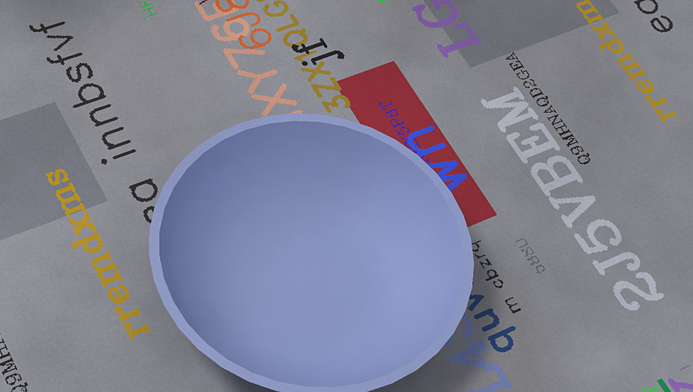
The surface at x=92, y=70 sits 49.8 cm from the camera.
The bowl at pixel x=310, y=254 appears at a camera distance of 46.8 cm.
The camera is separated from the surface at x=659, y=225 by 49.9 cm.
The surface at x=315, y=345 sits 45.1 cm from the camera.
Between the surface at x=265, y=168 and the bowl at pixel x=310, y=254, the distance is 3.1 cm.
